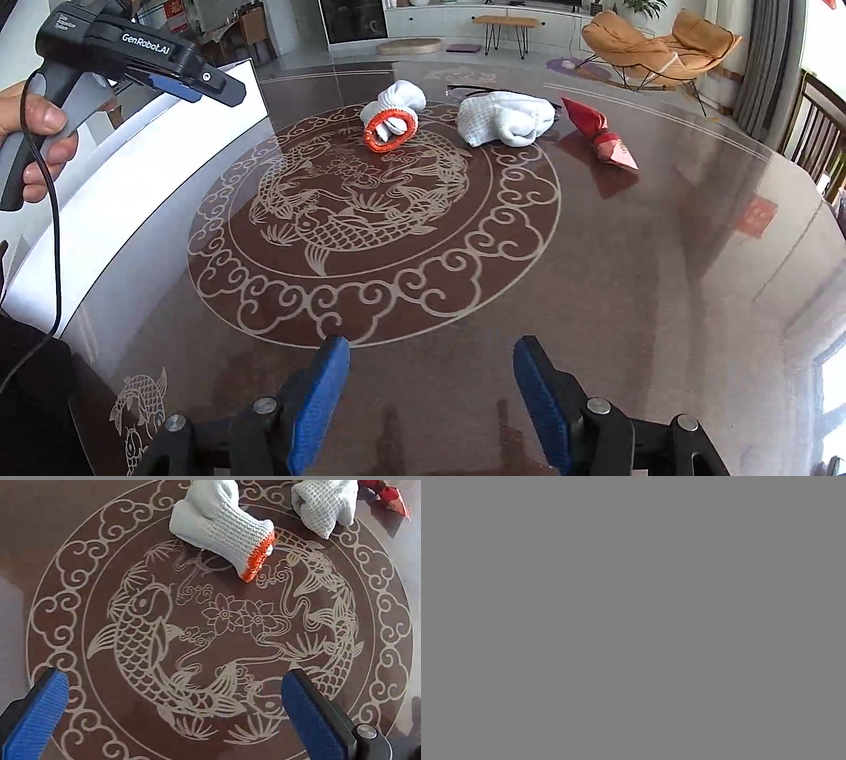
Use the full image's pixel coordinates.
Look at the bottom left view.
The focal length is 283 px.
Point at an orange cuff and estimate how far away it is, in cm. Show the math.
Position in the image: (257, 560)
Endpoints: (243, 580), (273, 531)
Span in the image = sqrt((273 - 243)^2 + (580 - 531)^2) = 57 px
Actual span: about 4.4 cm
Depth = focal length * actual span / span in the image = 283 * 4.4 / 57 = 21.8 cm
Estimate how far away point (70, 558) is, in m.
0.247
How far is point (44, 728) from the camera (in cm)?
8.5
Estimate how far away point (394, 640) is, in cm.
19.9
